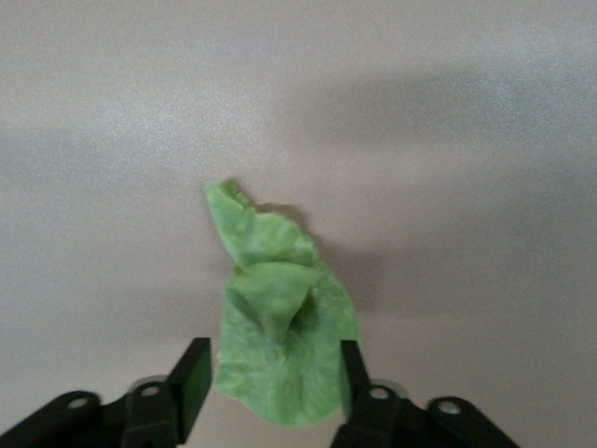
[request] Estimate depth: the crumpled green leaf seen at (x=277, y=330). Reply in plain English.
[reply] 180 mm.
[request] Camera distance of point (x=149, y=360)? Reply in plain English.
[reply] Estimated at 228 mm.
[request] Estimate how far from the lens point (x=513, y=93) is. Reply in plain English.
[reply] Depth: 178 mm.
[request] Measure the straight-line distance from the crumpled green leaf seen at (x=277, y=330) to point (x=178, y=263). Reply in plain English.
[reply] Around 71 mm, point to point.
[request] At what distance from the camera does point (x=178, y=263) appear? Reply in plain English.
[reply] Looks like 210 mm.
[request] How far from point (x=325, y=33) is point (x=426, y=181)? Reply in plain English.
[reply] About 87 mm.
